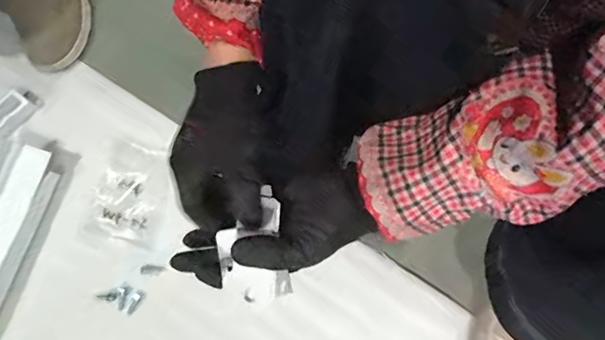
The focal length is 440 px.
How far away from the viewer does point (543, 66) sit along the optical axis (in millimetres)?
279

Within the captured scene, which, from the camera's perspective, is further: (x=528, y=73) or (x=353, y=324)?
(x=353, y=324)

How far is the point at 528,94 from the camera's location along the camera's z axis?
275 mm

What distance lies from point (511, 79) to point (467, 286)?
1.170 ft

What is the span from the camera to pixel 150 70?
799 millimetres

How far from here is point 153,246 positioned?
58.2cm

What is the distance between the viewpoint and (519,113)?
0.28 m

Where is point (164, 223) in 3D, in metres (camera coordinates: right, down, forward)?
(-0.184, 0.071, 0.587)

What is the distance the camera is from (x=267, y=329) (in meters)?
0.56

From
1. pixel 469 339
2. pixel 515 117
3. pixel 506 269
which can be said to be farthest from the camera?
pixel 469 339

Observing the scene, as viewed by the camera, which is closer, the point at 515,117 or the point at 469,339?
the point at 515,117

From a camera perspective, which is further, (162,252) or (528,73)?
(162,252)

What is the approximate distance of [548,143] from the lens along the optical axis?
0.26 meters

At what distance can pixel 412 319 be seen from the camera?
564mm

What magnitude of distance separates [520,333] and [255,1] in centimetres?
43.1

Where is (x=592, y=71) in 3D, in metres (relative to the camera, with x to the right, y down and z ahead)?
(0.164, -0.055, 0.249)

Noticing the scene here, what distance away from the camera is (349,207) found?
1.108 ft

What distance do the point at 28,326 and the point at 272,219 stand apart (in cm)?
44.4

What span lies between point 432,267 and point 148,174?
39.4 cm

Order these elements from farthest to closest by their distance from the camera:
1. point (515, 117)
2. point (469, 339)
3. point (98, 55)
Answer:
1. point (98, 55)
2. point (469, 339)
3. point (515, 117)

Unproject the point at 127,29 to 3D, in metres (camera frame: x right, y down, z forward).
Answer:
(-0.297, -0.238, 0.750)

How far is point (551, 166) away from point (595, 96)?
4.5 centimetres

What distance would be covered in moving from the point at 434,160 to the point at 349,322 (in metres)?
0.35
